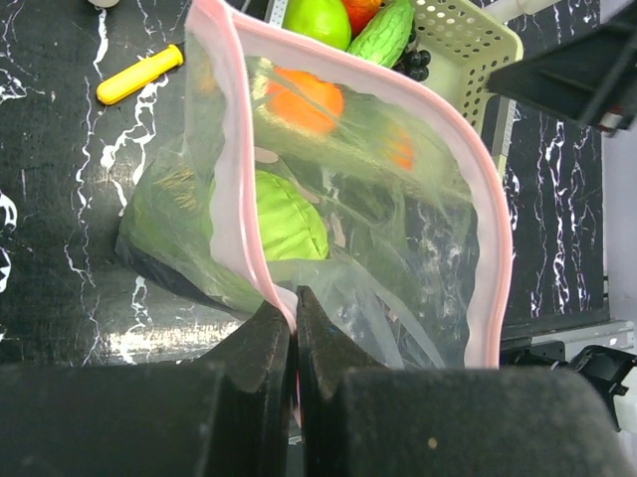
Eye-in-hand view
Camera distance of the spot at pixel (248, 428)? Give it in mm. Number only.
49
How do the spot at pixel (130, 199) and the spot at pixel (495, 46) compare, which is closer to the camera?
spot at pixel (130, 199)
What's nearer the camera in this picture, the spot at pixel (16, 129) or the spot at pixel (247, 233)?
spot at pixel (247, 233)
I'd like the distance from the camera to the spot at pixel (3, 167). Give it in mm. Number only.
330
Guess how far the spot at pixel (45, 314) is from the lens. Give it in mm. Number only.
342
Estimate how far the spot at pixel (130, 199) lies from the spot at pixel (495, 46) in the physical scene. Give it in mm. Number only.
445
